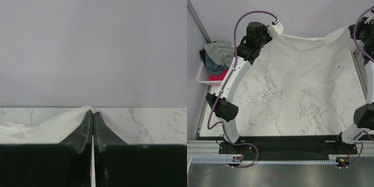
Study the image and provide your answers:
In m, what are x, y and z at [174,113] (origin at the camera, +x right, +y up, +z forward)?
(0.281, -0.069, 0.536)

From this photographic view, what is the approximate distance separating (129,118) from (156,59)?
0.25 metres

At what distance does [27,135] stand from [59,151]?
2.171ft

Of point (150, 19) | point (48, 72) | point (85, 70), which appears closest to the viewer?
point (150, 19)

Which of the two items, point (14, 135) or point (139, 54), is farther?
point (14, 135)

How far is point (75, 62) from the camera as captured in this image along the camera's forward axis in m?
0.44

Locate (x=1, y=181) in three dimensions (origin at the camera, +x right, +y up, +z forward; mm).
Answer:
(-18, -17, 30)

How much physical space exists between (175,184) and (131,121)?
0.55 m

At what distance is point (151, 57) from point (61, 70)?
25.4 centimetres

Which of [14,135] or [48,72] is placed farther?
[14,135]

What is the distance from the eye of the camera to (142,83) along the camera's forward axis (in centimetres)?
46.9

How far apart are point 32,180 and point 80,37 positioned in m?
0.36

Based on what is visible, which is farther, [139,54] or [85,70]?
[85,70]

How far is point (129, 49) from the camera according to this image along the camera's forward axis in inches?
14.63

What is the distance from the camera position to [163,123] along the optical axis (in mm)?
526

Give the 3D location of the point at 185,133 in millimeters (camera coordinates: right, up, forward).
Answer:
(291, -128, 490)

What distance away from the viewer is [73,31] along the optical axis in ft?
1.16

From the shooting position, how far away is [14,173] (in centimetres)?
3.1

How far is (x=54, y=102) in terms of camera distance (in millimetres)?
644

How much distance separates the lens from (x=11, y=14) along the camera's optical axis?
34.1cm

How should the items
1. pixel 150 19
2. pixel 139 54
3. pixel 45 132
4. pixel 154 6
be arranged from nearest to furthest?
1. pixel 154 6
2. pixel 150 19
3. pixel 139 54
4. pixel 45 132

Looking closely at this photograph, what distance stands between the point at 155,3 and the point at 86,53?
190 millimetres

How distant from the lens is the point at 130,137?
1.727 feet
